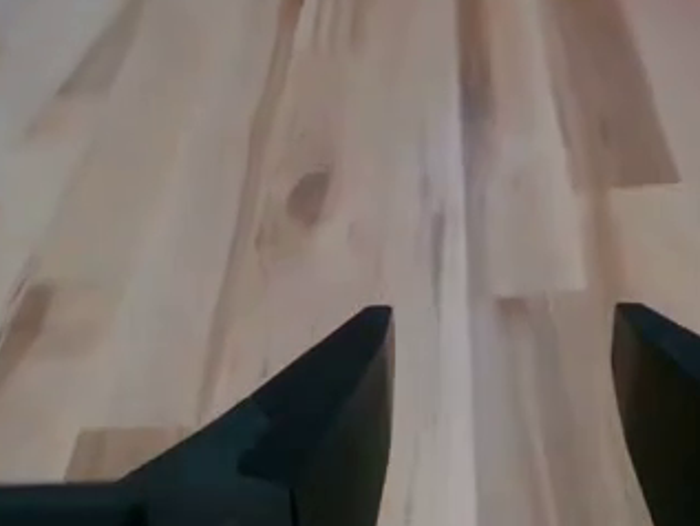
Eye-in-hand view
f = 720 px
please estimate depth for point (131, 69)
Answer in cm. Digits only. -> 39.7
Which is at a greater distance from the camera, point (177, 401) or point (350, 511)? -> point (177, 401)
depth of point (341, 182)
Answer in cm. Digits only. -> 31.0
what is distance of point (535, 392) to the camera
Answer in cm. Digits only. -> 22.9
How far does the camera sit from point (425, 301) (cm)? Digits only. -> 26.1
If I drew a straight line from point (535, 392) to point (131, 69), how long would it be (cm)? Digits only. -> 28.5
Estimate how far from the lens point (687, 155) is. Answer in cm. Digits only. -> 28.0
